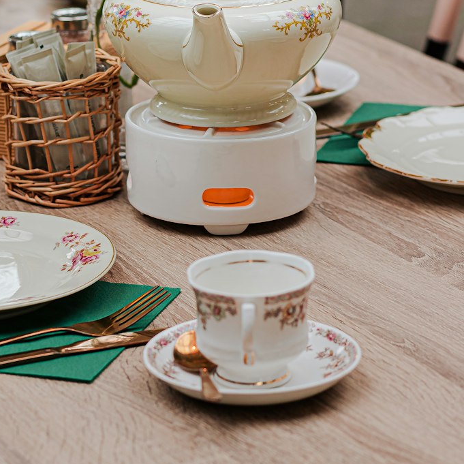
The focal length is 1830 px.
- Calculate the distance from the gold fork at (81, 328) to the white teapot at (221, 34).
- 24 cm
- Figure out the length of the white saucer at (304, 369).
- 14 cm
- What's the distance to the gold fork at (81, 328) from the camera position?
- 127 cm
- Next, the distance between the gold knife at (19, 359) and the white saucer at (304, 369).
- 19 cm
